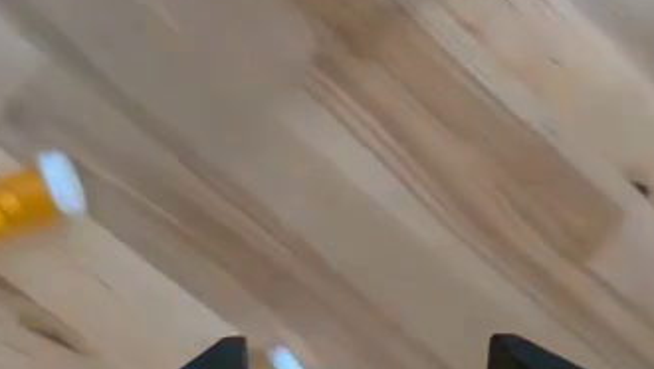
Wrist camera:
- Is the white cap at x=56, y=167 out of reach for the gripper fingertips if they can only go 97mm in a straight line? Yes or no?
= Yes.
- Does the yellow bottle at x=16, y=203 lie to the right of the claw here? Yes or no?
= No.
